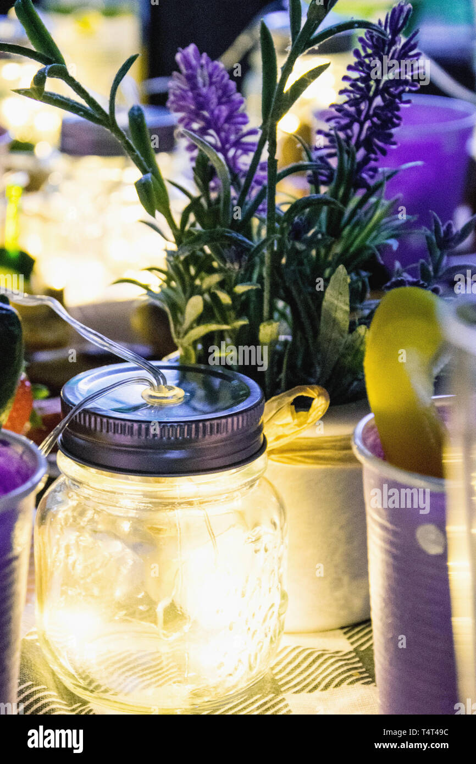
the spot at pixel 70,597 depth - 52.3 cm
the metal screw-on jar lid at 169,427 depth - 47.6 cm
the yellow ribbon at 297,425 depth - 53.0 cm
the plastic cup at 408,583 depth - 45.9 cm
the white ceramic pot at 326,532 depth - 55.7 cm
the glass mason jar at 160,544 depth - 51.2 cm
